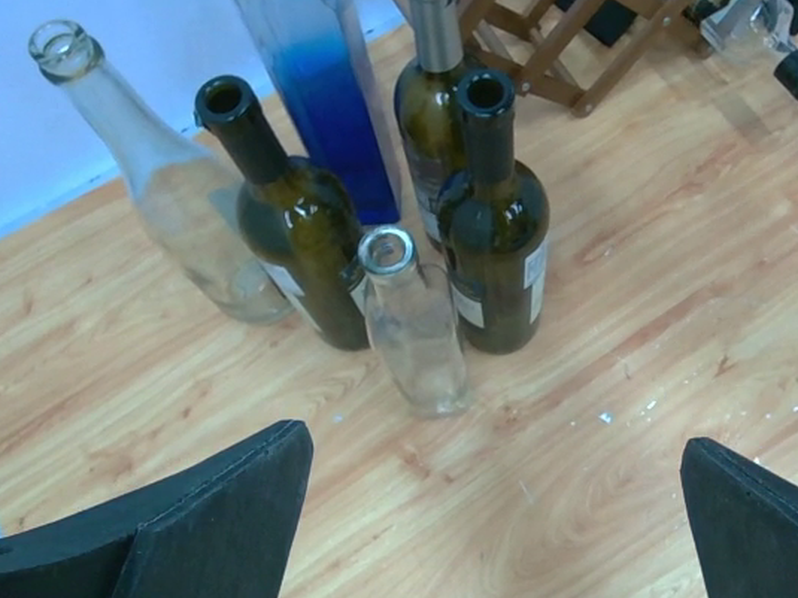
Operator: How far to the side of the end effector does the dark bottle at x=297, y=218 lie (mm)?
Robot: Left by 126 mm.
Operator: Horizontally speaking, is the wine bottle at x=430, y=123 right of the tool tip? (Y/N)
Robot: N.
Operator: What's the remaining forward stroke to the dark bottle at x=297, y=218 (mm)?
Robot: About 237 mm.
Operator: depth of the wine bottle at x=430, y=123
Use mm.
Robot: About 433 mm.
